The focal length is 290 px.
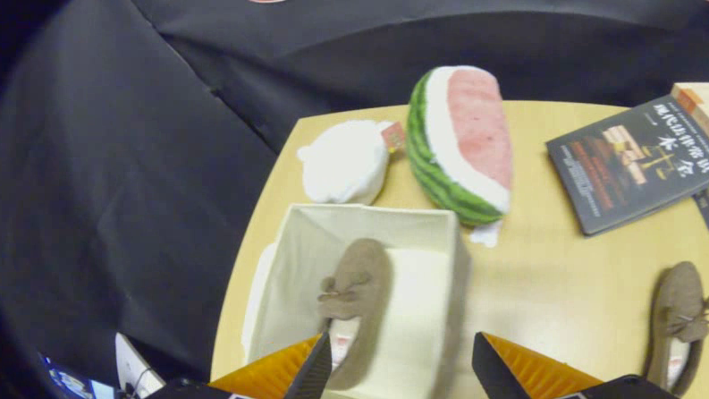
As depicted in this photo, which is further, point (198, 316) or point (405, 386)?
point (198, 316)

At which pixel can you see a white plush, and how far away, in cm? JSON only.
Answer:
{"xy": [343, 162], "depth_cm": 42.4}

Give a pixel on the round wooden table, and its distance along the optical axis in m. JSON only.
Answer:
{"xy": [544, 261], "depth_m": 0.311}

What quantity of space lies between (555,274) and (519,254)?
2.37 inches

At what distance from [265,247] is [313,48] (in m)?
0.510

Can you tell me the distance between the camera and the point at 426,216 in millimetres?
251

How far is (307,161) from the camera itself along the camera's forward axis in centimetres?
47.1

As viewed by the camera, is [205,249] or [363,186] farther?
[205,249]

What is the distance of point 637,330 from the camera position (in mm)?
187

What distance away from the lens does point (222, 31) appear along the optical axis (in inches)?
22.14

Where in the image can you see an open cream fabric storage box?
[447,244]

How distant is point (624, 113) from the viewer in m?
0.270

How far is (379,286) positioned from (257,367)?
25.2 cm

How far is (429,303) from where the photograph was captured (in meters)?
0.344

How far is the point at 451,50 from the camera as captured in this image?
1.640ft

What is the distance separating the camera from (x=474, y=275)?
1.135 feet

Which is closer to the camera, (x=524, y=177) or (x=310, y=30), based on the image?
(x=524, y=177)

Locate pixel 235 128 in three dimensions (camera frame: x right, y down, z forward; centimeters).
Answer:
(-39.7, -26.3, 86.0)

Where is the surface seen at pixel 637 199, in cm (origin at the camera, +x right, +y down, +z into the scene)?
(34.9, -0.7, 23.0)

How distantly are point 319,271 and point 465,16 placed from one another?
1.876 feet

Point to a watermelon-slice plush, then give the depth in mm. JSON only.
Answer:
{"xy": [460, 145], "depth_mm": 322}
